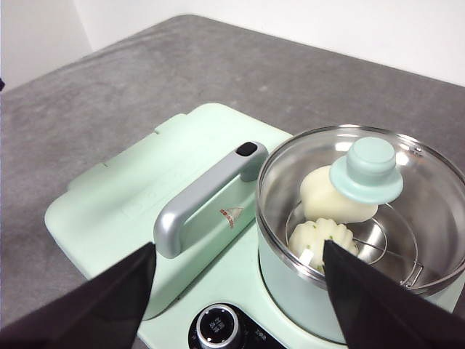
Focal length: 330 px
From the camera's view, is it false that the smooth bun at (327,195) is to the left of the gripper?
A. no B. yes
B.

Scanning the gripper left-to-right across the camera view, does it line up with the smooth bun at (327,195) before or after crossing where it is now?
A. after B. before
A.

